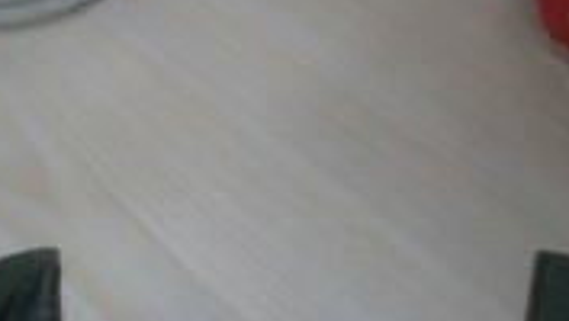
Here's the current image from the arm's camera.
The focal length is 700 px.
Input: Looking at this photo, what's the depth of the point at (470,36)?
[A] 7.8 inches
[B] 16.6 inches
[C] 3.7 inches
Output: A
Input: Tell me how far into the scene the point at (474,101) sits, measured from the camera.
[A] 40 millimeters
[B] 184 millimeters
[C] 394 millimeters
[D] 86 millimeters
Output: B
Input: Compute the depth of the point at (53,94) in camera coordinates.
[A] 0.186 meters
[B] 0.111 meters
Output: A
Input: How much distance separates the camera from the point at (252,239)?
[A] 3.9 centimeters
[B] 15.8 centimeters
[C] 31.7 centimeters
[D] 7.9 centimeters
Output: B
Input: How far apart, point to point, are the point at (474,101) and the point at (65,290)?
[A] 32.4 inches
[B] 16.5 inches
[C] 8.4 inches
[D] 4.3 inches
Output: D
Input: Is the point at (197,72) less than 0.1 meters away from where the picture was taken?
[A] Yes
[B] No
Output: B
